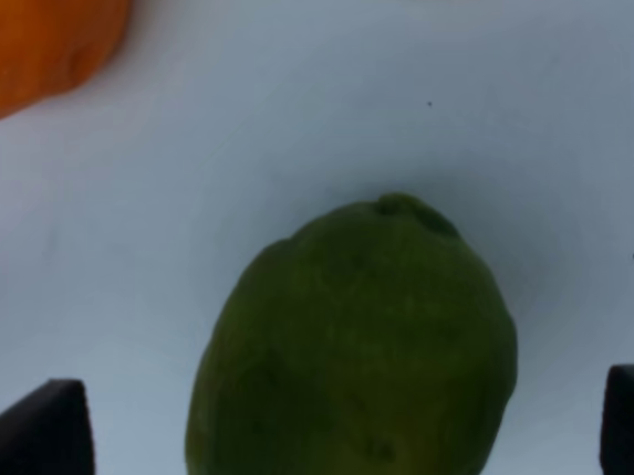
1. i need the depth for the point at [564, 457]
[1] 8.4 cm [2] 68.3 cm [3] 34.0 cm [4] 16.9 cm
[4]
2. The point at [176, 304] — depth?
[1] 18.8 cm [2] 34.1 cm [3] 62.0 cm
[1]
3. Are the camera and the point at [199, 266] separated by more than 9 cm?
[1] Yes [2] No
[1]
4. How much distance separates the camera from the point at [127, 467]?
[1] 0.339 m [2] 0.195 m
[2]
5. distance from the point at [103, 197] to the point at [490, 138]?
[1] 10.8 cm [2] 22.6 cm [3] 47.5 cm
[1]
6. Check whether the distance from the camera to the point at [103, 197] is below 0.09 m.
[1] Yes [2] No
[2]
